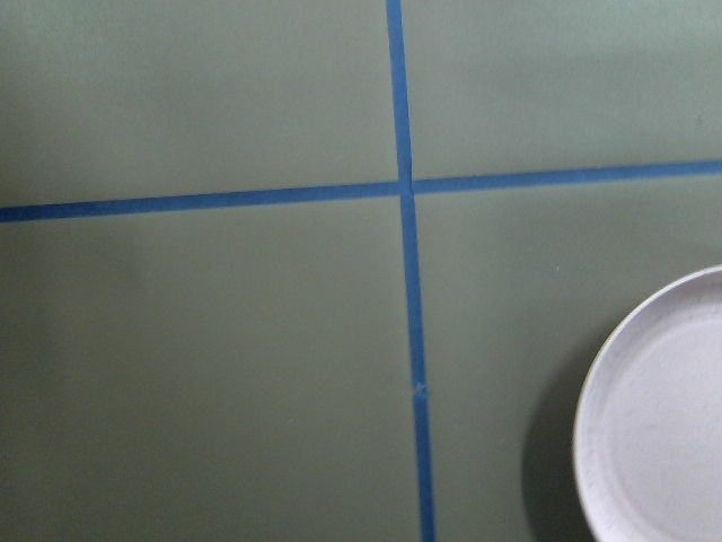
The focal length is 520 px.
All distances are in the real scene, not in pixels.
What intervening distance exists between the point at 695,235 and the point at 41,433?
1.517ft

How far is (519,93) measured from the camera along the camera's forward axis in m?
0.357

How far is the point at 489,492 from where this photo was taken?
1.165ft

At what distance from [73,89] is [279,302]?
0.196 m

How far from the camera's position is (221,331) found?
350 millimetres

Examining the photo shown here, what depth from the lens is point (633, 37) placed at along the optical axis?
36.0 cm

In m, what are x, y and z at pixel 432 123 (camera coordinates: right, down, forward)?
(0.048, -0.102, 0.355)

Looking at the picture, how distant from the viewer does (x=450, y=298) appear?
1.165ft

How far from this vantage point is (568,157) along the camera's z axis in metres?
0.358

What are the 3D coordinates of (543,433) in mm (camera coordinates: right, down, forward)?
(124, 108, 358)

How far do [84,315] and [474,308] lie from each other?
0.854 feet

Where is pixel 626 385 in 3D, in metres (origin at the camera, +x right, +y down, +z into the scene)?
(0.179, 0.075, 0.353)

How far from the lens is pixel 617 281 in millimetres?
360

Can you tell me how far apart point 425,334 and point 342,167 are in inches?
4.96

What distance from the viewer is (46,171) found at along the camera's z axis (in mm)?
347

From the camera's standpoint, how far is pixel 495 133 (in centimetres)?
35.7

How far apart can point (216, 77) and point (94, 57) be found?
82 mm

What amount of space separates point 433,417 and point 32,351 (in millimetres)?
271
